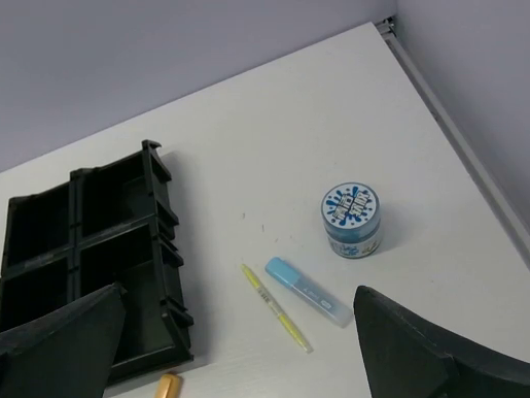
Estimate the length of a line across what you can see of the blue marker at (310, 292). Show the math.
Real size ~ 11.9 cm
Edge pixels: (268, 261), (349, 321)
Size in the image = sqrt((349 - 268)**2 + (321 - 261)**2) = 101 px
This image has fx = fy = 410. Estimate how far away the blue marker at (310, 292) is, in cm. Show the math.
Depth = focal length * real size / size in the image = 410 * 11.9 / 101 = 48.3 cm
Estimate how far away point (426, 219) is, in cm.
48.8
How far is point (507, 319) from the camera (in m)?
0.412
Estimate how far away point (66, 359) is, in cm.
10.6
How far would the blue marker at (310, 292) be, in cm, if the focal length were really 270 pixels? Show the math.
Depth = focal length * real size / size in the image = 270 * 11.9 / 101 = 31.8 cm
